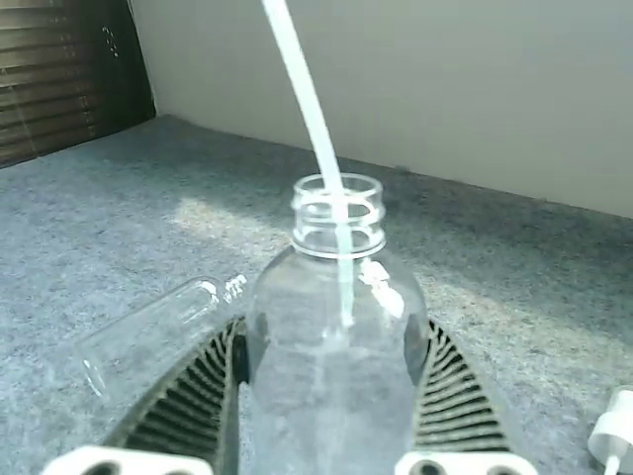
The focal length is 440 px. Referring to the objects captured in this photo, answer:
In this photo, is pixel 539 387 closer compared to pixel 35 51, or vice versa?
pixel 539 387

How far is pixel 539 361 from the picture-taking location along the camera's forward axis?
26.9 centimetres

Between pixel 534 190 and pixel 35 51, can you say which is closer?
pixel 534 190

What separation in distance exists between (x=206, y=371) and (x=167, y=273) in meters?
0.284

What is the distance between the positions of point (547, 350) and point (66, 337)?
0.315 metres

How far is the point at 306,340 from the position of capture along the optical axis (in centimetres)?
9.9

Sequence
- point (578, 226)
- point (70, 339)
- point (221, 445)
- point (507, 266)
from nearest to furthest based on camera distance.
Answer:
point (221, 445)
point (70, 339)
point (507, 266)
point (578, 226)

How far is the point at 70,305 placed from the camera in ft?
1.099

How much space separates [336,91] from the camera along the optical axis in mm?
519

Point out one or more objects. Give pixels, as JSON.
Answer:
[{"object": "clear bottle", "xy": [334, 356]}]

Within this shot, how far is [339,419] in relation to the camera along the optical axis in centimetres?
10.4

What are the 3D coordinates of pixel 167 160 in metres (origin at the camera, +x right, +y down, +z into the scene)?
(-0.207, -0.100, 0.577)

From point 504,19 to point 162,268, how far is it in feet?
1.181

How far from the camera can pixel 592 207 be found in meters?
0.417

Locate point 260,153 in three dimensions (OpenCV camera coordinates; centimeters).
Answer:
(-8.8, -11.0, 58.1)

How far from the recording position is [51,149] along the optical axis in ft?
2.050

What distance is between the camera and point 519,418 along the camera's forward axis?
0.780 ft

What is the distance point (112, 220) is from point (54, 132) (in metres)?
0.273
